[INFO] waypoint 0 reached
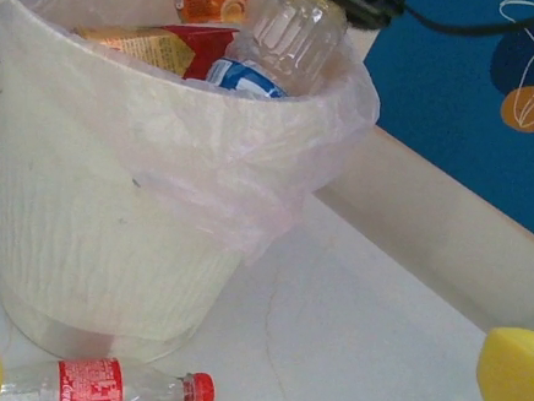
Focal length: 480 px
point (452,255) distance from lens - 752 mm
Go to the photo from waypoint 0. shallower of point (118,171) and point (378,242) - point (118,171)
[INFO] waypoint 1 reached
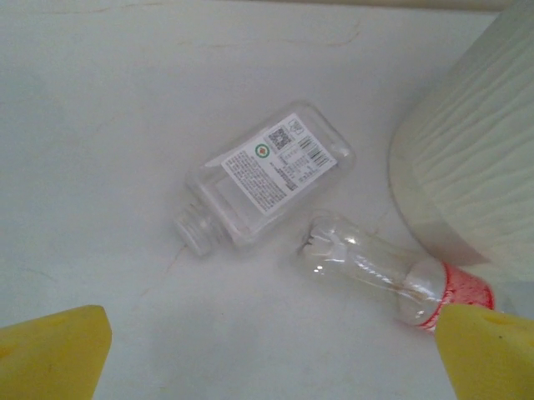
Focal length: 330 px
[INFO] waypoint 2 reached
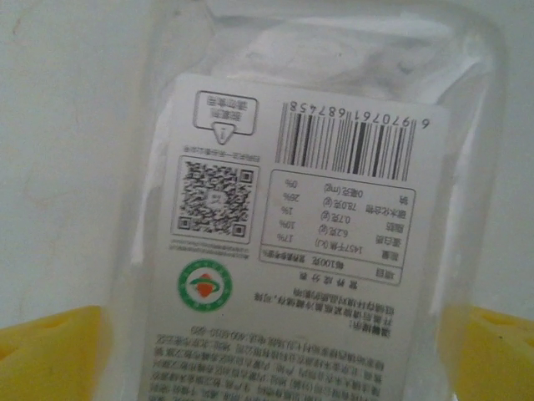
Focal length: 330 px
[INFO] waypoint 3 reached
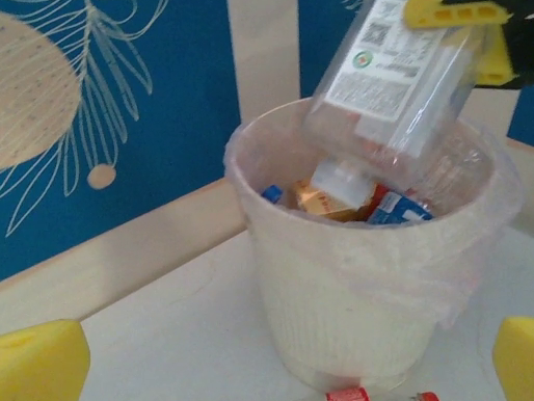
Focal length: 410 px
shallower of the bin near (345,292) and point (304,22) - the bin near (345,292)
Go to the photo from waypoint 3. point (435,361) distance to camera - 538 mm
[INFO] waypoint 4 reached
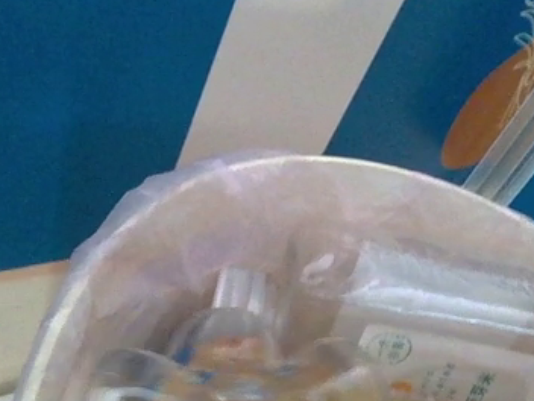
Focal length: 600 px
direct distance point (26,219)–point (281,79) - 166 mm
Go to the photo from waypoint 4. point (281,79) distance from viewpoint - 361 mm
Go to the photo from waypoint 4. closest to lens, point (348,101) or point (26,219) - point (26,219)
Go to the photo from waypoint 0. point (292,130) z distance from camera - 280 mm
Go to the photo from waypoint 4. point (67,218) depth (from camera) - 347 mm
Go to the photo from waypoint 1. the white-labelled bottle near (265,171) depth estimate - 274 mm
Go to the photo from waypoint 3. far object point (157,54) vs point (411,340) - point (157,54)
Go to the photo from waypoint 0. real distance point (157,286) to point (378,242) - 524 mm
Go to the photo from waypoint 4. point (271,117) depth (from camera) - 380 mm
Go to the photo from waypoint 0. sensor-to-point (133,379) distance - 375 mm
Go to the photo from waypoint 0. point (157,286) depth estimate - 368 mm
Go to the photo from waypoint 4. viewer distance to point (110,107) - 307 mm
